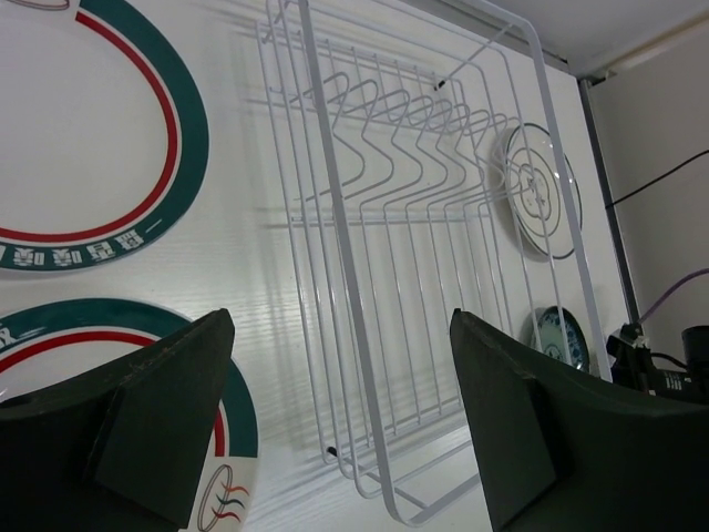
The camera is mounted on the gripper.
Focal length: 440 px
From the viewpoint of this photo, the surface at (60, 411) is 66 mm away.
The surface at (582, 512) lies at roughly 67 mm from the camera.
The distance from the camera to the surface at (44, 164) is 263 mm.
Measured in 3D, the distance from the surface at (571, 72) to the surface at (216, 376) is 961 mm.
From the surface at (582, 512) to the surface at (60, 411) it is 83 mm.
